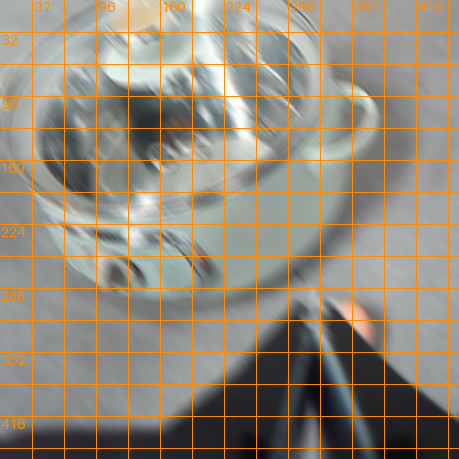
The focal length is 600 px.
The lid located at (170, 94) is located 42.1 centimetres from the end effector's fingertips.
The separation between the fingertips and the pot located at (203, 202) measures 25.7 centimetres.
